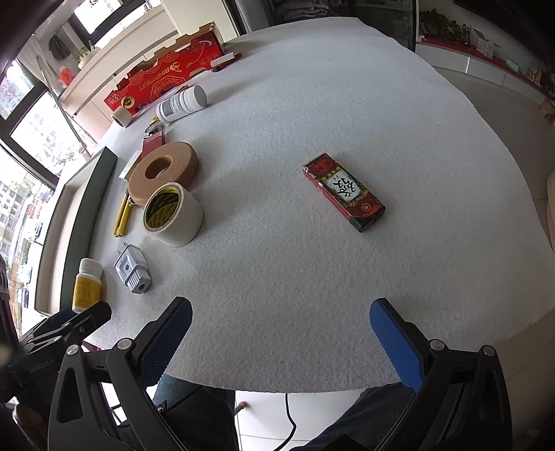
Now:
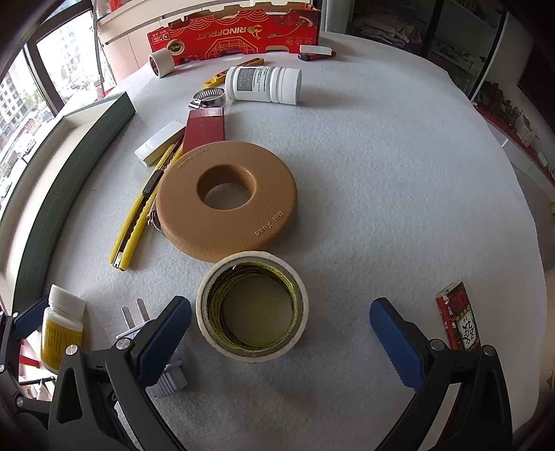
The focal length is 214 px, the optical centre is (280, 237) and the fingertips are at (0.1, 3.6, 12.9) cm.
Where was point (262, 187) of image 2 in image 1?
[174, 159]
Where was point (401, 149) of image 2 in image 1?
[275, 98]
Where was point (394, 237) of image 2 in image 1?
[261, 151]
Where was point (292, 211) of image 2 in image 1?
[189, 163]
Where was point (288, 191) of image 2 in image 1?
[187, 155]
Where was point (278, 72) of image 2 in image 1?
[182, 94]
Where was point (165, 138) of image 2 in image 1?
[133, 162]
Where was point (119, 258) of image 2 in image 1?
[117, 230]
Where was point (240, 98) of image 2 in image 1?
[171, 120]
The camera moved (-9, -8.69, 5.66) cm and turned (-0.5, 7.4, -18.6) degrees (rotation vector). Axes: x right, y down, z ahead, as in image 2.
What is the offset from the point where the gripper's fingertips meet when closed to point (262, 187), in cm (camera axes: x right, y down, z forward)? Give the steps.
In image 1: (174, 159)
Lens distortion: too large to triangulate
Depth by eye ≈ 12.0 cm
Right of the camera = (x - centre x) * depth / focal length = (262 - 280) * 12.0 / 214 = -1.0 cm
Down from the camera = (y - centre y) * depth / focal length = (187 - 237) * 12.0 / 214 = -2.8 cm
Offset = (right, down, depth) - fingertips = (-1.0, -2.8, 12.0) - (0.1, 3.6, 12.9) = (-1.1, -6.4, -0.9) cm
Is that point where the fingertips would close? no
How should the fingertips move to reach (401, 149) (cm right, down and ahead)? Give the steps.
In image 1: (275, 98)
Lens distortion: too large to triangulate
Depth by eye ≈ 16.2 cm
Right of the camera ≈ 11.1 cm
Down from the camera ≈ -8.1 cm
Offset = (right, down, depth) - fingertips = (11.1, -8.1, 16.2) - (0.1, 3.6, 12.9) = (11.0, -11.7, 3.3) cm
Is that point where the fingertips would close? no
